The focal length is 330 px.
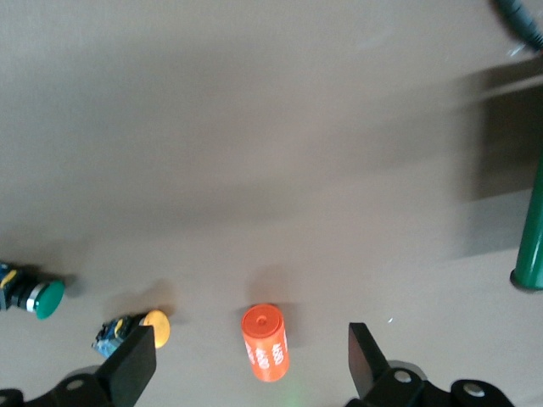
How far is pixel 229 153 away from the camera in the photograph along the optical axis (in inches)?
10.54

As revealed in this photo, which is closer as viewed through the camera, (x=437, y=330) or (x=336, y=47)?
(x=336, y=47)

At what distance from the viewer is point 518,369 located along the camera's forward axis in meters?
0.46

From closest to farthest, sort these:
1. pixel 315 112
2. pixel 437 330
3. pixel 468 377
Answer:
pixel 315 112
pixel 437 330
pixel 468 377

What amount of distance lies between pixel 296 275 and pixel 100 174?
0.686 feet

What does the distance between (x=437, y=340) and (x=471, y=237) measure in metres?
0.17

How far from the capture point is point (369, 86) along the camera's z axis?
0.24 meters

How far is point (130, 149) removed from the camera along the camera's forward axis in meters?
0.26

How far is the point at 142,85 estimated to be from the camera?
237mm

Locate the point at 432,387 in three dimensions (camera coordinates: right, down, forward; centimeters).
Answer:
(5.1, 5.9, 10.5)

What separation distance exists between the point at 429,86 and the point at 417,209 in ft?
0.36

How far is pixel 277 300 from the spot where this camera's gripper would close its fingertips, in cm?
20.6

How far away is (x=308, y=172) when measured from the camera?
0.28 m

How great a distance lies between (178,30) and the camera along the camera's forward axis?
218 millimetres

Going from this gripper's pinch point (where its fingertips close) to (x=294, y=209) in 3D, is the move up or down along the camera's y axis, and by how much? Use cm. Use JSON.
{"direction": "up", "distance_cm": 6.0}

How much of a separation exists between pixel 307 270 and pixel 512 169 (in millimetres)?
207

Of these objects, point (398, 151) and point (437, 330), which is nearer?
point (398, 151)

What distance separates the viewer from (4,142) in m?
0.26

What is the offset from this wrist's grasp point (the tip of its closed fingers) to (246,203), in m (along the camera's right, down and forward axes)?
(-0.015, -0.065, 0.130)

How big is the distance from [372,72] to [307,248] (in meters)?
0.17

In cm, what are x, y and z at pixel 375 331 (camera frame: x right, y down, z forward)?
(12.4, 15.4, 40.3)

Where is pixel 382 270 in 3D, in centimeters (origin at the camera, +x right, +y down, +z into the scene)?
(11.4, 6.6, 34.5)

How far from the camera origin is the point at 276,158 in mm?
271

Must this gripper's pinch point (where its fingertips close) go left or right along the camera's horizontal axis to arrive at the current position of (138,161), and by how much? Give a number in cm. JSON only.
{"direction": "left", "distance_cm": 10.1}

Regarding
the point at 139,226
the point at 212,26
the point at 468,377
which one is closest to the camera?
the point at 212,26

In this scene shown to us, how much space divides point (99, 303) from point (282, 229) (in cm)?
22.5
